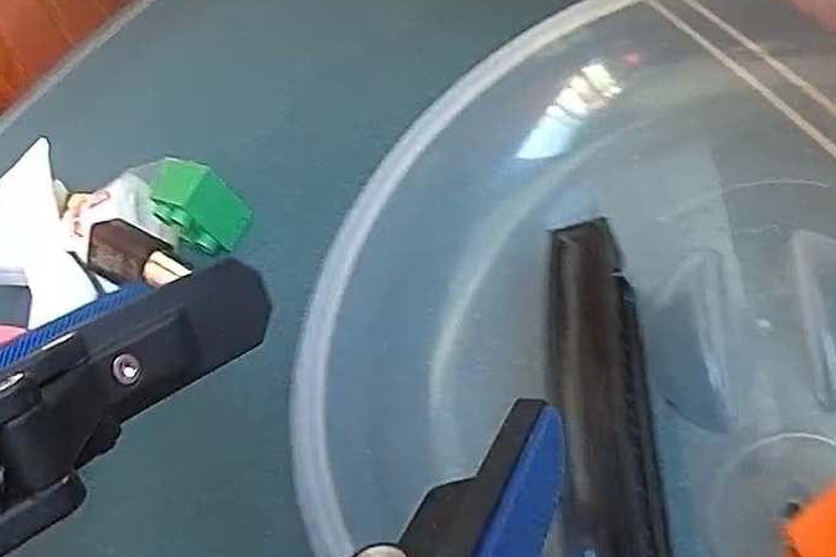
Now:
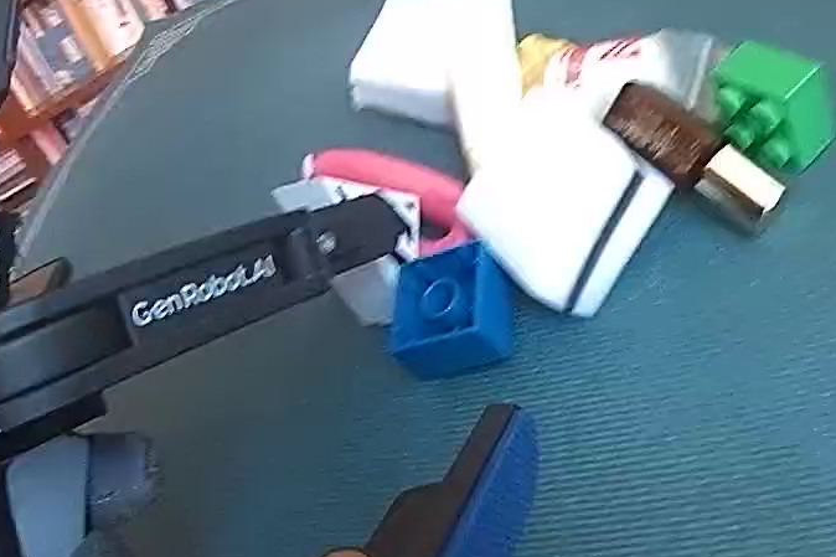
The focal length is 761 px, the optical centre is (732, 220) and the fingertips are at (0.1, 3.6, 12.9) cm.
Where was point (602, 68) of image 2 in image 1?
[88, 216]
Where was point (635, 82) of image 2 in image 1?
[99, 222]
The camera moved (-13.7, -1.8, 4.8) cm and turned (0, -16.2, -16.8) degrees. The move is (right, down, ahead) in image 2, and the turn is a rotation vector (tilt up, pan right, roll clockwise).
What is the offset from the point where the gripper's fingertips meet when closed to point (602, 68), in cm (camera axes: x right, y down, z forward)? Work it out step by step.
In image 1: (88, 216)
Lens distortion: too large to triangulate
Depth by eye ≈ 24.7 cm
Right of the camera ≈ -4.3 cm
Down from the camera ≈ -5.1 cm
Offset = (right, down, depth) - fingertips = (-4.3, -5.1, 24.7) - (0.1, 3.6, 12.9) = (-4.4, -8.7, 11.8) cm
Is that point where the fingertips would close? no
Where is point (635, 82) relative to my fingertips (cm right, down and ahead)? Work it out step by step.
In image 1: (99, 222)
Lens distortion: too large to triangulate
Depth by eye ≈ 22.9 cm
Right of the camera = (x - centre x) * depth / focal length = (635 - 732) * 22.9 / 761 = -2.9 cm
Down from the camera = (y - centre y) * depth / focal length = (82 - 220) * 22.9 / 761 = -4.2 cm
Offset = (right, down, depth) - fingertips = (-2.9, -4.2, 22.9) - (0.1, 3.6, 12.9) = (-3.0, -7.8, 10.0) cm
Is that point where the fingertips would close? no
